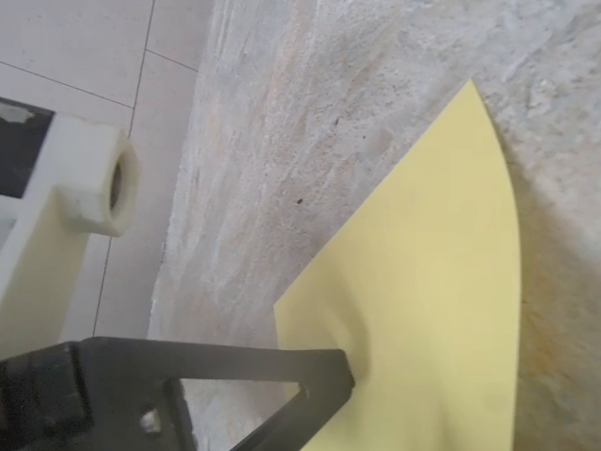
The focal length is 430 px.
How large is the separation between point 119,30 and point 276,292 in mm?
426

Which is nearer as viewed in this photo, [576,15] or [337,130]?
[576,15]

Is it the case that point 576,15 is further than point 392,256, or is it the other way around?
point 392,256

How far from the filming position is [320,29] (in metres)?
0.250

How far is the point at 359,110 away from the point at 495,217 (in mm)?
98

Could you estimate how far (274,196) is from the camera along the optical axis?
26.5 cm

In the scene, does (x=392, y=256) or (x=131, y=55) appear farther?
(x=131, y=55)

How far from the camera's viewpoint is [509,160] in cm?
12.0

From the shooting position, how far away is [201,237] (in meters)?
0.386

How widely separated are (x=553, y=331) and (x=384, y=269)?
0.069 m

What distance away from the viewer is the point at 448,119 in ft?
0.475

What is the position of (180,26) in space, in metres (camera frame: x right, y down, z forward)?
(-0.135, -0.216, 0.566)

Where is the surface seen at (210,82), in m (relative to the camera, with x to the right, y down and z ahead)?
(-0.081, -0.125, 0.448)

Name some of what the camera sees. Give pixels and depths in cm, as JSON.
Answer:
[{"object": "paper", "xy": [427, 329], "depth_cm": 13.2}]

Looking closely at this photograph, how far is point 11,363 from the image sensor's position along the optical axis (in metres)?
0.125

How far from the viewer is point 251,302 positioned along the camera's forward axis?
26.9 cm

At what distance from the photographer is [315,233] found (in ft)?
0.702

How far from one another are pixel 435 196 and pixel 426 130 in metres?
0.026
